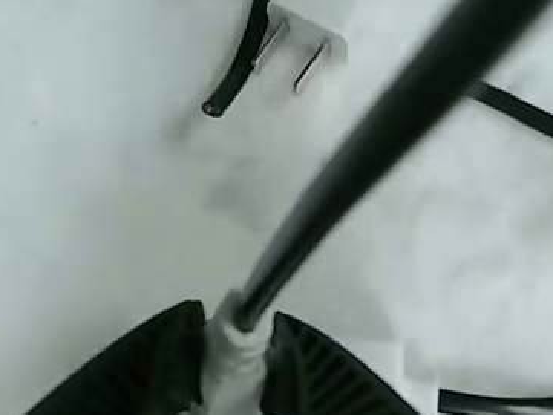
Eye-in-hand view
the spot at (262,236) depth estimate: 17.2 centimetres
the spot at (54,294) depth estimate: 17.6 centimetres
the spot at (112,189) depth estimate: 18.2 centimetres
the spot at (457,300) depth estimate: 16.1 centimetres
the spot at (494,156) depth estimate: 16.9 centimetres
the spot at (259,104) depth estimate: 18.1 centimetres
